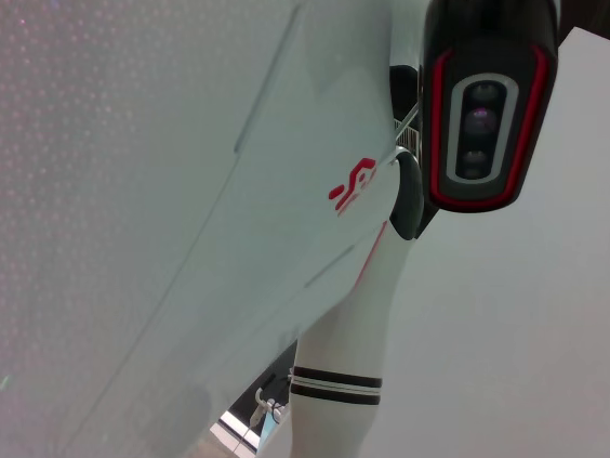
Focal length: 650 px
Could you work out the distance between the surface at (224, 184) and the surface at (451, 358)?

That's roughly 0.674 m.

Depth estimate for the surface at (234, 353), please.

Its depth is about 0.309 m.

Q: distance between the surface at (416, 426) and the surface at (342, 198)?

Estimated: 0.601 m.

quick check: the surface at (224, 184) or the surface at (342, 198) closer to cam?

Closer: the surface at (224, 184)

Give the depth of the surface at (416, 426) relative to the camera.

The depth is 0.807 m.

